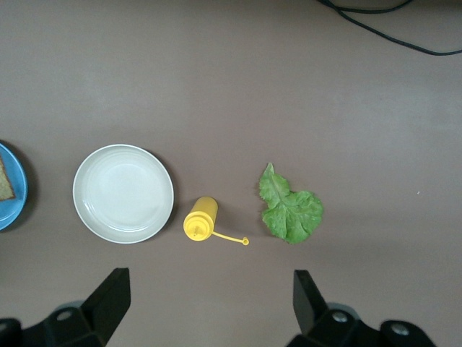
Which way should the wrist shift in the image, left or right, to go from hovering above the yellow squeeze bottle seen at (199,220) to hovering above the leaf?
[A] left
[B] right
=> [B] right
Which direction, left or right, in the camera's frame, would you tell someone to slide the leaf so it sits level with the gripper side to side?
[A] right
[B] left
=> [B] left
